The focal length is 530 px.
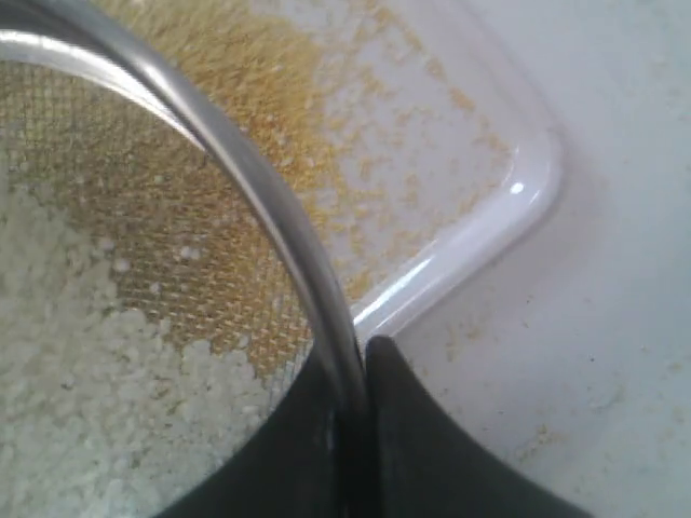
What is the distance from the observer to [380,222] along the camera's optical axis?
20.3cm

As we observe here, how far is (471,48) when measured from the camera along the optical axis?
0.19m

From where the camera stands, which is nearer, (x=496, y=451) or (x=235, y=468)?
(x=235, y=468)

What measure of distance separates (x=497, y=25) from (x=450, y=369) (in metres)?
0.13

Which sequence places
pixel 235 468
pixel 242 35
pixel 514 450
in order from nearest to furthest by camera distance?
pixel 235 468 < pixel 242 35 < pixel 514 450

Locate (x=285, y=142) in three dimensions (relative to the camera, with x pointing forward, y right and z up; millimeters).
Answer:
(198, -22, 35)

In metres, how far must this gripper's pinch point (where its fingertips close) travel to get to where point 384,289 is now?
0.09

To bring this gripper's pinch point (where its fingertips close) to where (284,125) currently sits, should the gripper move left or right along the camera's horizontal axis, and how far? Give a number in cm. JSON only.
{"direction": "left", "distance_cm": 2.4}

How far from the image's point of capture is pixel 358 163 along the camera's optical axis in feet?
0.66

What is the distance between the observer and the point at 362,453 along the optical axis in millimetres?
94

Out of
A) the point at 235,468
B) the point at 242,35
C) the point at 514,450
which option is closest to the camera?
the point at 235,468

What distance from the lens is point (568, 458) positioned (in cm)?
21.5

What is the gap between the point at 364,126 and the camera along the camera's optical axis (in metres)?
0.20

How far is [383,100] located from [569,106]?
68 millimetres

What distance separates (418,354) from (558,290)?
60mm

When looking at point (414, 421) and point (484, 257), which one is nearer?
point (414, 421)

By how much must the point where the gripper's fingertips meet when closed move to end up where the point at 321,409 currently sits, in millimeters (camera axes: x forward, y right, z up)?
(-34, -5, 6)

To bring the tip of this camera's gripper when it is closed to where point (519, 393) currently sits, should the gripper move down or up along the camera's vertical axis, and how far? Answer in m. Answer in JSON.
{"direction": "down", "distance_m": 0.028}

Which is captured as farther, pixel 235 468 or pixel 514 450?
pixel 514 450

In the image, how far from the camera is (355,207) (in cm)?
20.3

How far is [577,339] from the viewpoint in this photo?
0.21 metres

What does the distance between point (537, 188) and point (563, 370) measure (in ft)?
0.24

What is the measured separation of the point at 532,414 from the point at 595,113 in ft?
0.39

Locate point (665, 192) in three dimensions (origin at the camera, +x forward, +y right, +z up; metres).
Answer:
(0.201, 0.120, 0.017)

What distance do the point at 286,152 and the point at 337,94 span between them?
1.13 inches

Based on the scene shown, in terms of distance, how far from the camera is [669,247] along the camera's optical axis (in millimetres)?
204

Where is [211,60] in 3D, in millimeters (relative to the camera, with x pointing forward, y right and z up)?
(192, -48, 63)
